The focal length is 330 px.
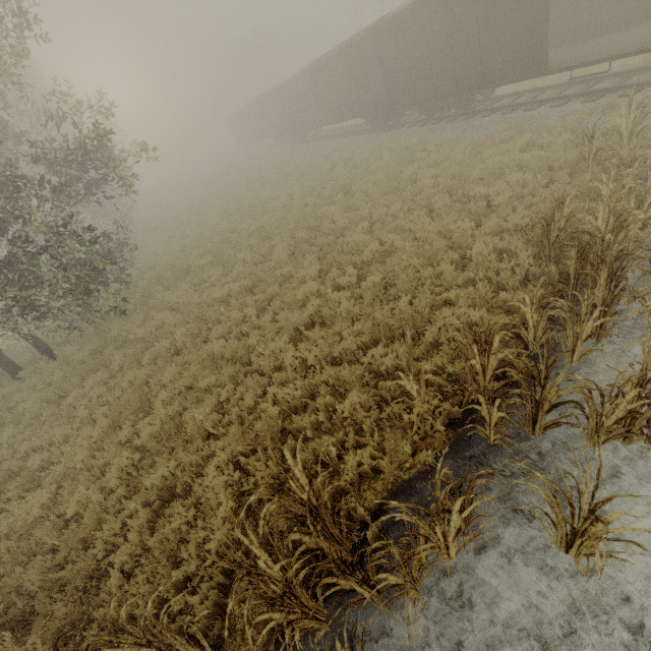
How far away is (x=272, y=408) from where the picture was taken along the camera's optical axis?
19.5 ft

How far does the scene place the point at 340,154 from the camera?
67.7 ft

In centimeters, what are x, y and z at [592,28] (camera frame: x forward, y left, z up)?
(1190, -976, 1084)

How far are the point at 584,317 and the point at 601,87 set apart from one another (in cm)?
1135

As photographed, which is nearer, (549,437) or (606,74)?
(549,437)

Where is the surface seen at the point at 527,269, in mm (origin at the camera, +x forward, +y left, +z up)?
(6770, -4199, 1174)

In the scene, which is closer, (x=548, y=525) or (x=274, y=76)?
(x=548, y=525)

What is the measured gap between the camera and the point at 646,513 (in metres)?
3.57

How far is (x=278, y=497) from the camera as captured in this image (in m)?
3.55

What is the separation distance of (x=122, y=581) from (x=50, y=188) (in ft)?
33.3

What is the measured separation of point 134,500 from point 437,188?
11801 millimetres

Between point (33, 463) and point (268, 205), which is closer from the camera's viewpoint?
point (33, 463)

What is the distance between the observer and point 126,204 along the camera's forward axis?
92.3ft

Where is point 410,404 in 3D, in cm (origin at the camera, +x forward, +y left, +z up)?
(508, -133, -123)

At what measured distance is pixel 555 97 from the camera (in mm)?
11828

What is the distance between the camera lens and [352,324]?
7582 mm

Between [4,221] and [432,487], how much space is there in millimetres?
12067

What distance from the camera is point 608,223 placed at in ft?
16.5

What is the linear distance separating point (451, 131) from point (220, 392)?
1533 cm

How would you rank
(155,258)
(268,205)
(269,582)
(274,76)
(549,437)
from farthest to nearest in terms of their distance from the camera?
1. (274,76)
2. (155,258)
3. (268,205)
4. (549,437)
5. (269,582)

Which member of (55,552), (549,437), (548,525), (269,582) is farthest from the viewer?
(55,552)

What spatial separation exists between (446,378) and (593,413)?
6.75 ft

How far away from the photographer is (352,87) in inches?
774
